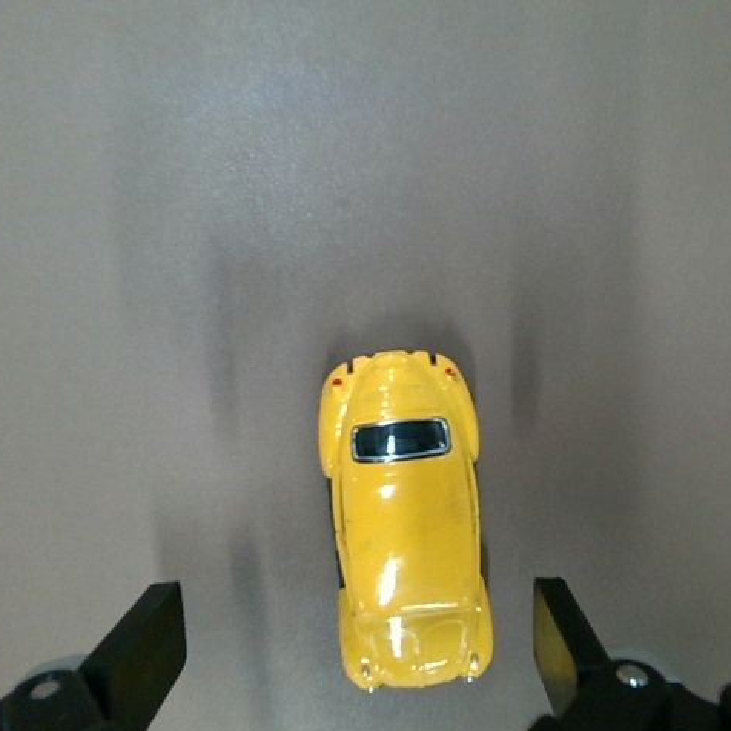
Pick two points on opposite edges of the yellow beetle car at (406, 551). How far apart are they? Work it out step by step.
Physical size ≈ 10.6 cm
Opposite edges: (392, 350), (416, 687)
Apparent size = √((416 - 392)² + (687 - 350)²) = 338 px
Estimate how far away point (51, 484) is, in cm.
18.7
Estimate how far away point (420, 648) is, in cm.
17.8
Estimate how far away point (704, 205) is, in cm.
18.4
